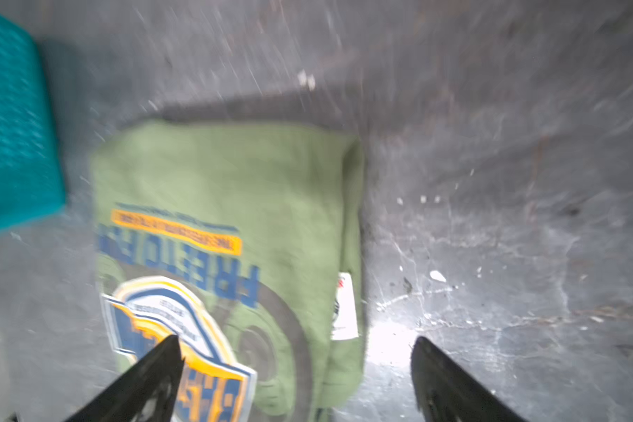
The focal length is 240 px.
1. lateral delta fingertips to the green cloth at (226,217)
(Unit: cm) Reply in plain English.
Just about 4.8 cm to the left.
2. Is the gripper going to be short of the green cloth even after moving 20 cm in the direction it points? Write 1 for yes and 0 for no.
0
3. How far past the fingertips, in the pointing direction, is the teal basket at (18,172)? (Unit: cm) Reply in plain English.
17.4 cm ahead.
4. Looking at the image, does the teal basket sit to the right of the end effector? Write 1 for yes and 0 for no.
0
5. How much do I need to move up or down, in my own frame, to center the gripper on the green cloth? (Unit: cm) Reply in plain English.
Offset is 1.1 cm up.
